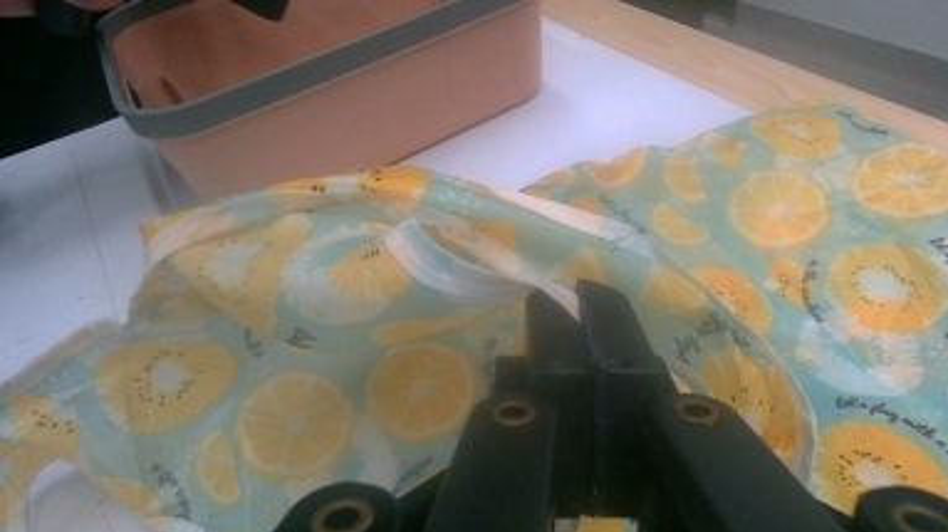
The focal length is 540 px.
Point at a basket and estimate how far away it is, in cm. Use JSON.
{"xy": [372, 112], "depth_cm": 32.6}
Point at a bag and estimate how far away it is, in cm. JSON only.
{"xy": [867, 270], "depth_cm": 24.7}
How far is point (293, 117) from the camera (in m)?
0.300
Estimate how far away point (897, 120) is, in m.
0.350
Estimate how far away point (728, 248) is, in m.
0.272
